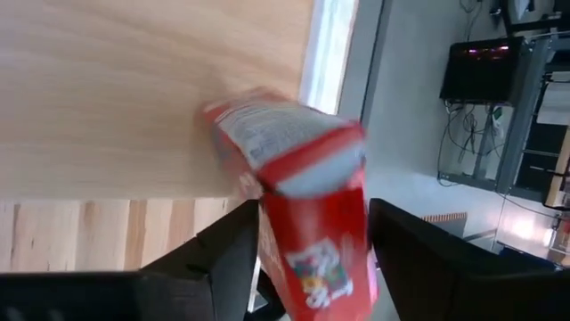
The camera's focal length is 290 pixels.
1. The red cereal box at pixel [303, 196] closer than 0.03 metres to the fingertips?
Yes
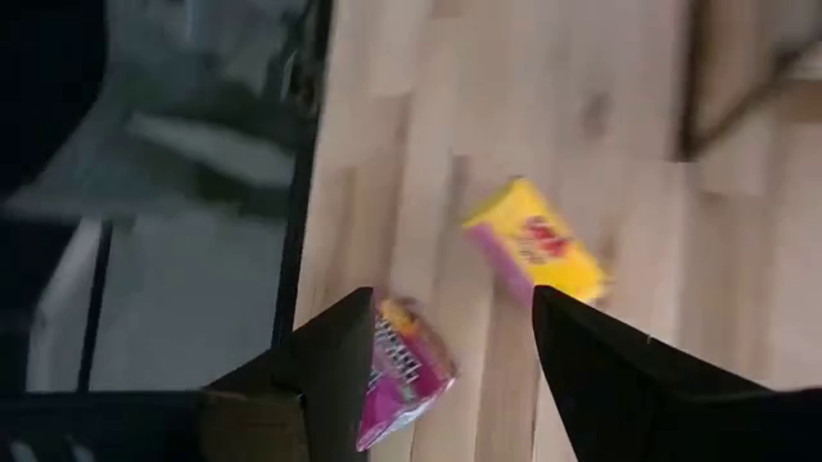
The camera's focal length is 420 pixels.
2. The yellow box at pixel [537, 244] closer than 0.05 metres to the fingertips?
No
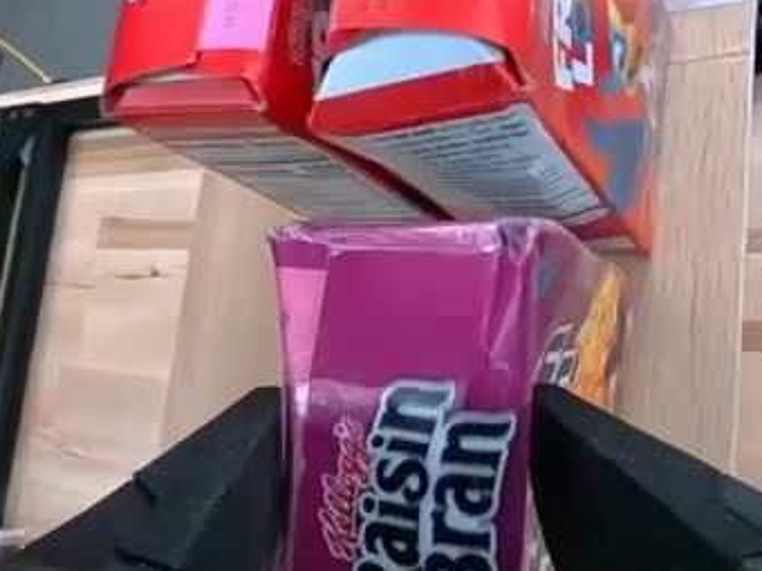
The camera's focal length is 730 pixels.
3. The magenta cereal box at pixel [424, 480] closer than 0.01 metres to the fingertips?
No
